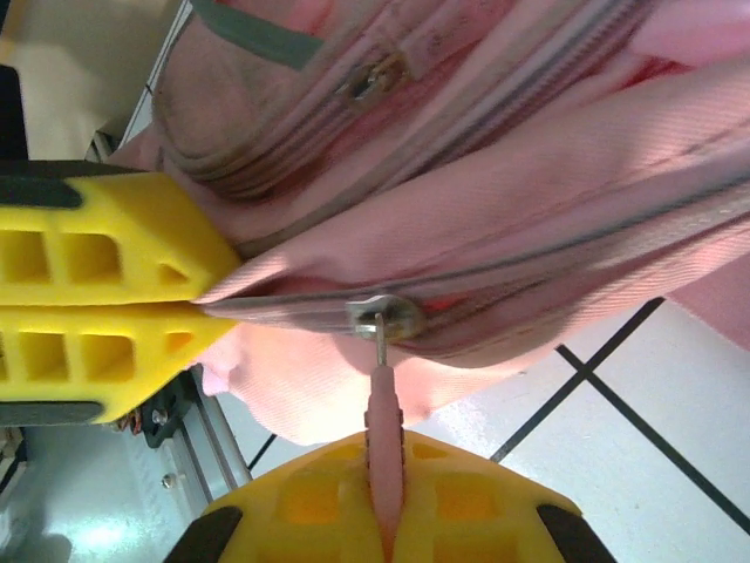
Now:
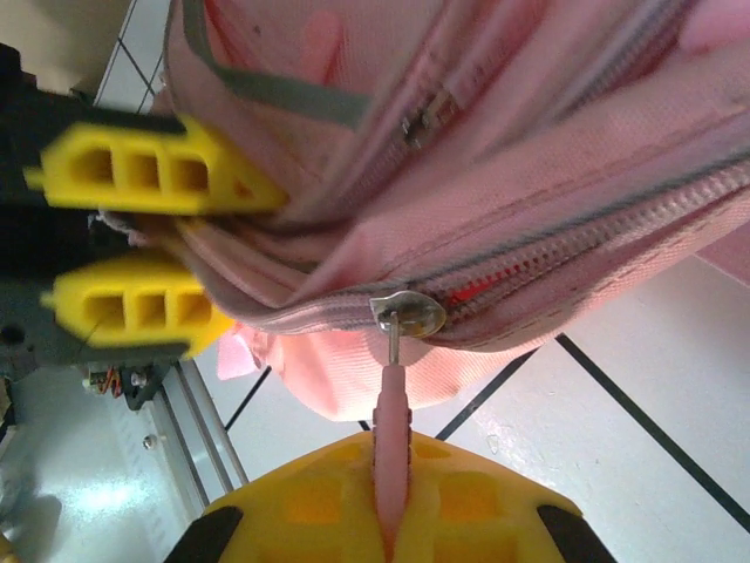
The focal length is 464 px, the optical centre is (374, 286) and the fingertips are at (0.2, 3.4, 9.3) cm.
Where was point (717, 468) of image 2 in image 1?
[739, 494]
